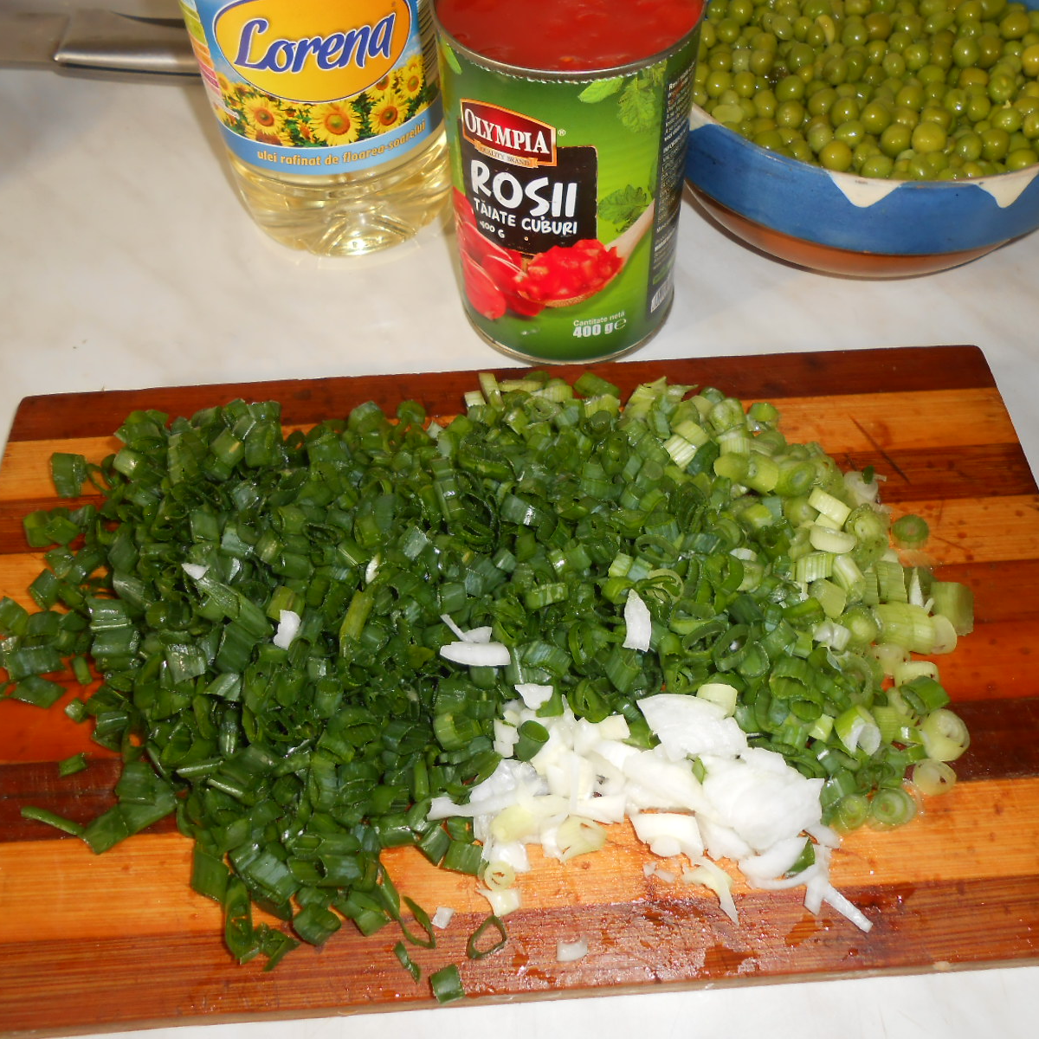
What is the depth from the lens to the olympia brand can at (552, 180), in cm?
32.6
